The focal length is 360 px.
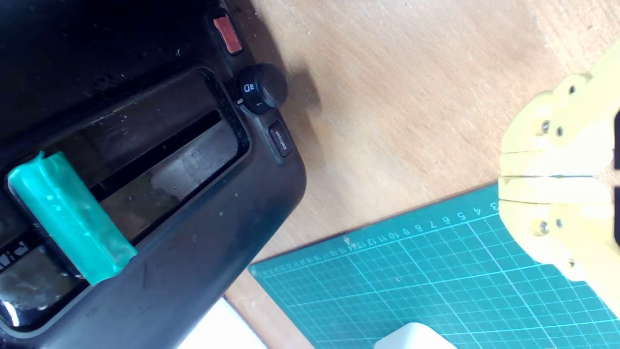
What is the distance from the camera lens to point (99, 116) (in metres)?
0.180

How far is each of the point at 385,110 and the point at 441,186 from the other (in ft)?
0.242

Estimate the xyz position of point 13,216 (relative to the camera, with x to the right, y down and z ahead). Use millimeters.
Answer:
(-120, 14, 150)

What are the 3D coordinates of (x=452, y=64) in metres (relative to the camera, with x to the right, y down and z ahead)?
(0.098, -0.076, 0.231)

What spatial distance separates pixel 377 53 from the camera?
25.3cm

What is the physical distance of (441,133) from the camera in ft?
0.852

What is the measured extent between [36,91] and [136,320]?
120mm

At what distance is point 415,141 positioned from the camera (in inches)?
10.78

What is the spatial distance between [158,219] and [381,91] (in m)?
0.177

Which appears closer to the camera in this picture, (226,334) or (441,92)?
(441,92)

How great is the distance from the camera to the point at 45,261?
0.514ft

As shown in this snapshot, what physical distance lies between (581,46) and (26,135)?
279 mm

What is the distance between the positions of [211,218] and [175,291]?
4.6 centimetres

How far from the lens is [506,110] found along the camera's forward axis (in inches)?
9.03

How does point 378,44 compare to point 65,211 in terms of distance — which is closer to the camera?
point 65,211

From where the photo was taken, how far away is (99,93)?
0.600ft

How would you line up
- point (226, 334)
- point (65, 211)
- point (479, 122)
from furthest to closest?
point (226, 334), point (479, 122), point (65, 211)

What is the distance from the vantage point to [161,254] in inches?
7.78

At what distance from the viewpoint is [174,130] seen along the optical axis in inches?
8.32

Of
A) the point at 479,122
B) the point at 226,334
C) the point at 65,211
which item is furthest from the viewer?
the point at 226,334

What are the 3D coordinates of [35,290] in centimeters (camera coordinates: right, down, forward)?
(-11.3, 4.6, 15.3)

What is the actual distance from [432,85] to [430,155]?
0.178 feet

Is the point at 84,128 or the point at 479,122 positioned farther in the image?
the point at 479,122
